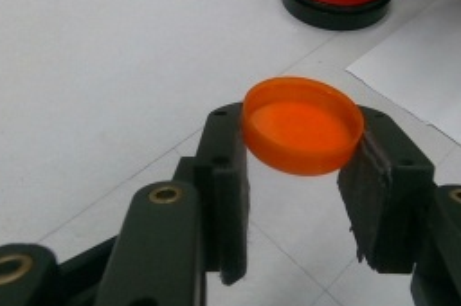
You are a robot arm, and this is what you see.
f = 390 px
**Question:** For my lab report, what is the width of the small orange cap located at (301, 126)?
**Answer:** roughly 3.2cm

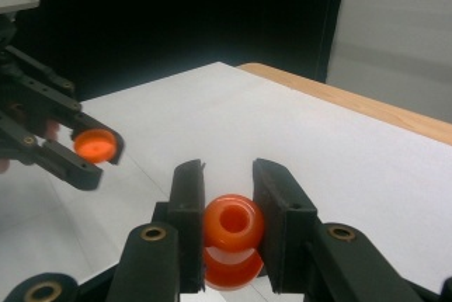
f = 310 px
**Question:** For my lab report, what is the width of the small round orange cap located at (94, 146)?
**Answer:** roughly 2.8cm

